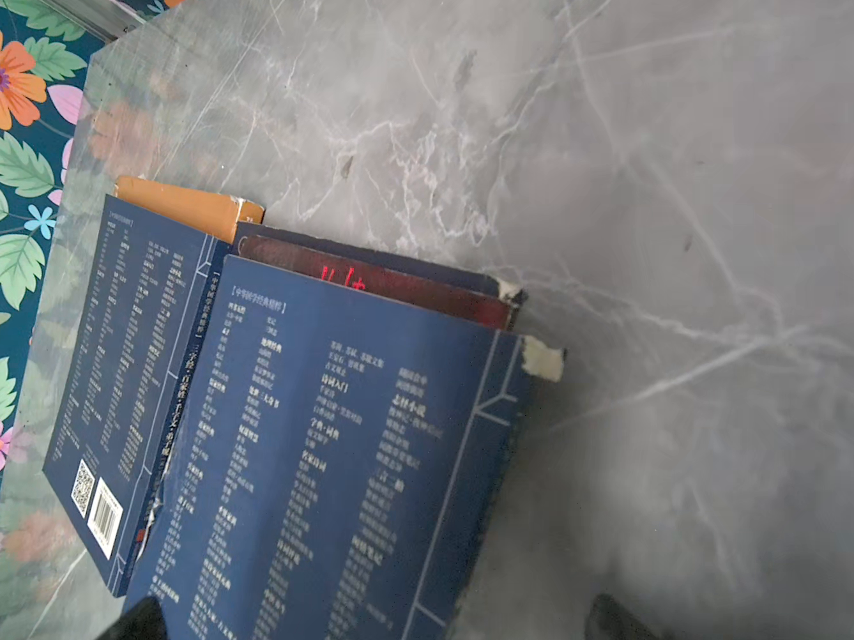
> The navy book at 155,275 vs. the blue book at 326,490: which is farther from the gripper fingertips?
navy book
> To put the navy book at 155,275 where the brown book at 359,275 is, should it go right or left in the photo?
right
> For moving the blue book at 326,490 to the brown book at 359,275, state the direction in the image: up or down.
up
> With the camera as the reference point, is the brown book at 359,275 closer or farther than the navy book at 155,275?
closer
